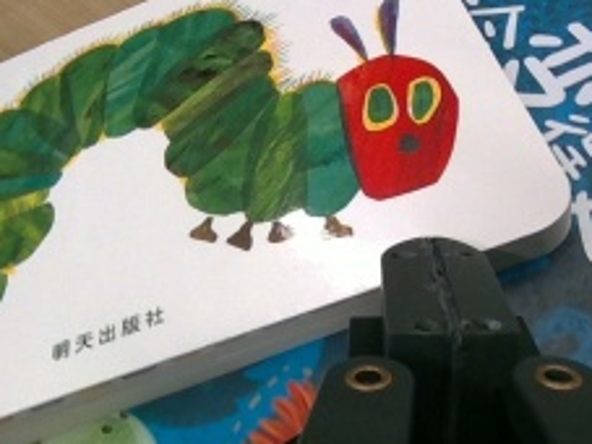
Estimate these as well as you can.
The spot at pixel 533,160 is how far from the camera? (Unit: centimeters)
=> Depth: 9.4 cm.
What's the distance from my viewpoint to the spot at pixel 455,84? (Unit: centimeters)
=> That's 11.6 cm.
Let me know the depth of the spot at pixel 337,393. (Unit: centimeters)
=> Around 6.4 cm.
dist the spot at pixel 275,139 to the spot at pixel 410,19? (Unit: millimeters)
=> It comes to 50 mm.
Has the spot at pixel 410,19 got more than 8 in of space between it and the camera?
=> no
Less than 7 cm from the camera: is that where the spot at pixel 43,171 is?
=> no
